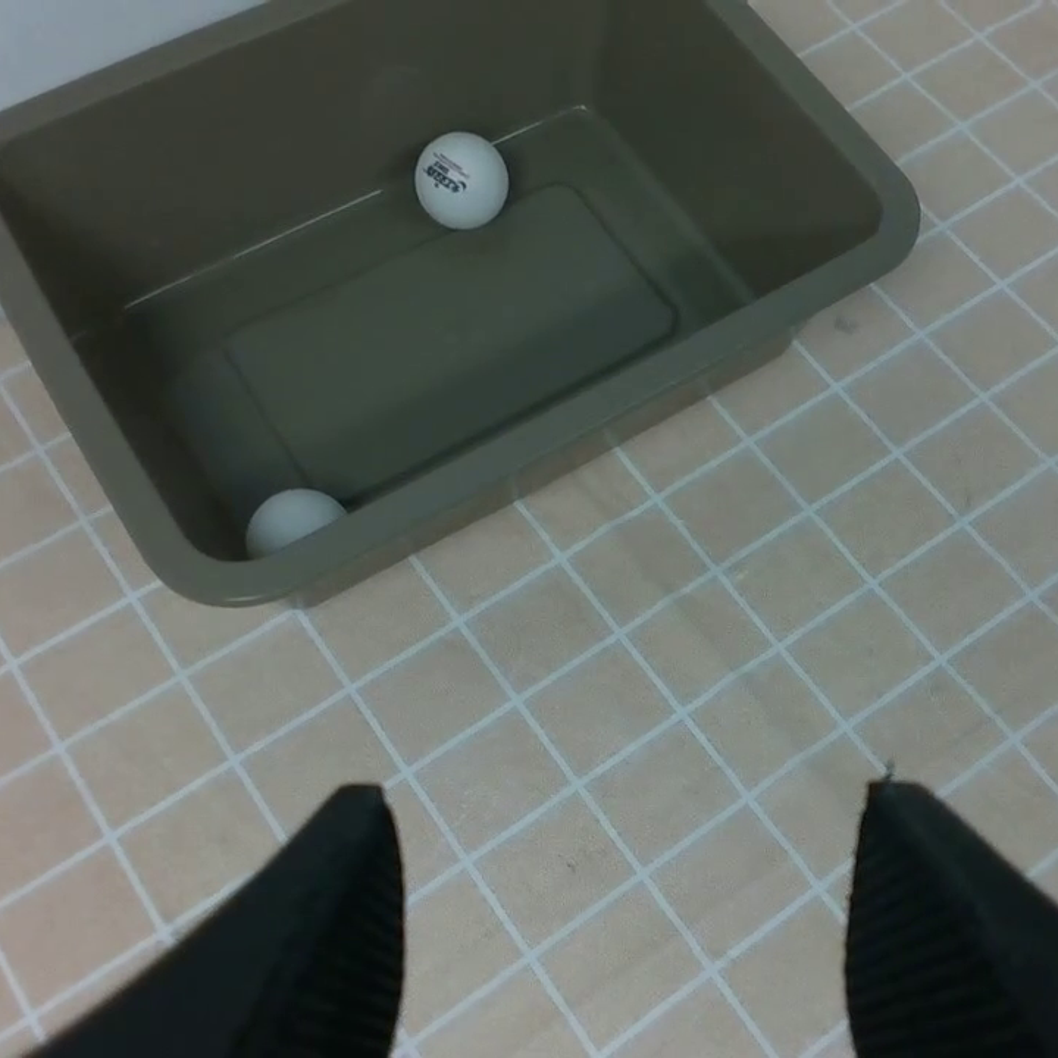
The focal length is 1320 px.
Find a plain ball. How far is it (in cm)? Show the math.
Pixel: (462, 181)
Edges: (439, 137), (483, 224)
Size in pixels = √((483 - 439)² + (224 - 137)²) = 97 px
Actual size ≈ 4.0 cm
Distance = focal length × actual size / size in pixels = 1320 × 4.0 / 97 = 54.4 cm
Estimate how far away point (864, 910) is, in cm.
11.2
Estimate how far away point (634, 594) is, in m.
0.521
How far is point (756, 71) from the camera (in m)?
0.537
